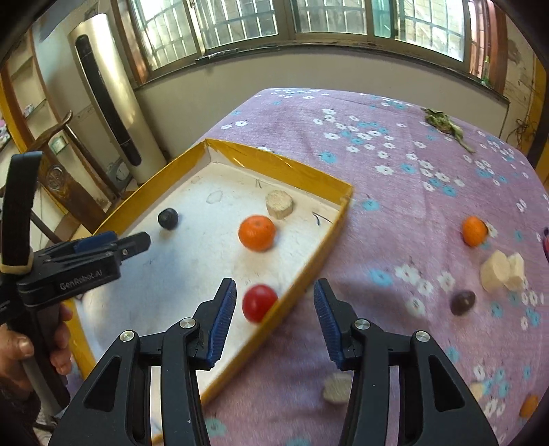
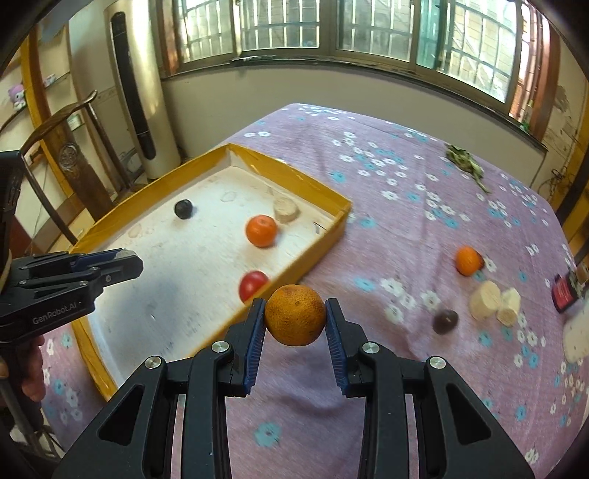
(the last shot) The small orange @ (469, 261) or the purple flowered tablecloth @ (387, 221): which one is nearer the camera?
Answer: small orange
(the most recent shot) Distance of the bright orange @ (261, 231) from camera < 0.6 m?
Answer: yes
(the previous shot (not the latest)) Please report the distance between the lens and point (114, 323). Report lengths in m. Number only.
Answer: 0.17
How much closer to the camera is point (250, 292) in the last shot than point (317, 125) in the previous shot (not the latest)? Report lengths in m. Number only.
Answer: 0.15
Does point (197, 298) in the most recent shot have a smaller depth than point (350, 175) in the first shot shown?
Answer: yes
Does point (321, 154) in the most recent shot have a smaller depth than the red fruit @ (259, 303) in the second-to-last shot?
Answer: no
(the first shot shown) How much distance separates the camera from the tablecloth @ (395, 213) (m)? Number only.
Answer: 0.21
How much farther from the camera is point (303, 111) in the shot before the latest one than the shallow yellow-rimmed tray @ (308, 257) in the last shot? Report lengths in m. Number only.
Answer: 0.16
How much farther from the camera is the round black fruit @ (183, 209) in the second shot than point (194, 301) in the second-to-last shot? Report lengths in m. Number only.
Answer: 0.09
